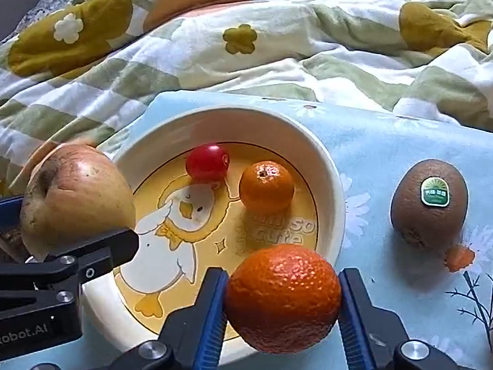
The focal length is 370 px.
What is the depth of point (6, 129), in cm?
67.1
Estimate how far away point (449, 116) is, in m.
0.43
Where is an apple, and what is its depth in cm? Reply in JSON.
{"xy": [78, 197], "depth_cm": 16.3}
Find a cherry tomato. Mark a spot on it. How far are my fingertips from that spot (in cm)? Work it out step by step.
Where the fingertips would meet: at (282, 289), depth ≈ 12.9 cm
Cherry tomato: at (206, 162), depth ≈ 27.6 cm
Forward = object depth − fingertip depth = 27.6 − 12.9 = 14.7 cm
Right of the fingertips ≈ -5.6 cm
Down from the fingertips ≈ -5.5 cm
Distance = √(forward² + right² + down²) = √(14.7² + (-5.6)² + (-5.5)²) = 16.7 cm
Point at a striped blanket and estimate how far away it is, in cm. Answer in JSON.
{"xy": [367, 9], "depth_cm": 62.3}
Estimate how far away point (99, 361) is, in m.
0.23
